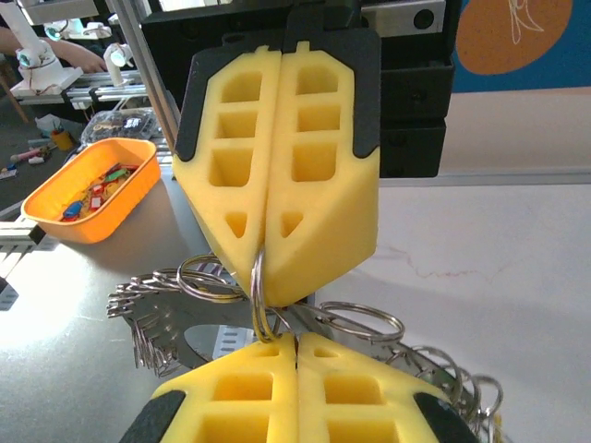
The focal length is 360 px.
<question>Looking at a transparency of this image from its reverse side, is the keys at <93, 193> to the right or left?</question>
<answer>right</answer>
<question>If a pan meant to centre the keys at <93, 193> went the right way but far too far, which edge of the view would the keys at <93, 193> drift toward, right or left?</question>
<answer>right</answer>
